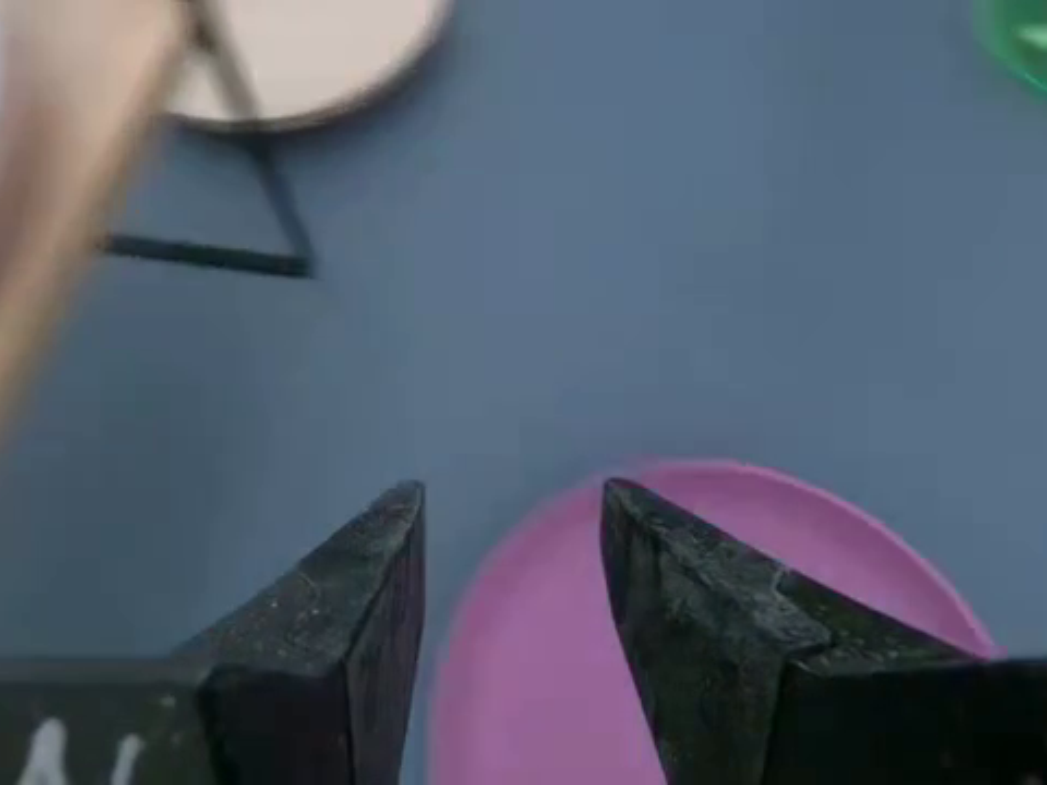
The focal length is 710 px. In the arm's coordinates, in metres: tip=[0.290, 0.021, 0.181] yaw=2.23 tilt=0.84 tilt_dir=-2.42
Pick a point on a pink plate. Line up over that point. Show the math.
Pink plate: pixel (539, 722)
Spot straight below the gripper: (517, 671)
Offset right in the picture ≈ 0.007 m
Offset up in the picture ≈ -0.018 m
Picture right, in the arm's axes = (cos(yaw), sin(yaw)) = (cos(2.23), sin(2.23)) = (-0.612, 0.790)
Picture up, in the arm's axes = (-sin(yaw), cos(yaw)) = (-0.790, -0.612)
Move = offset right × picture right + offset up × picture up = 0.007 × (-0.612, 0.790) + (-0.018) × (-0.790, -0.612) = (0.010, 0.017) m
Target = tip + move = (0.290, 0.021) + (0.010, 0.017) = (0.300, 0.038) m
Length of the move = √(0.010² + 0.017²) = 0.01972 m
Lined up before the move (within 0.02 m)? 0.01972 < 0.02, so yes
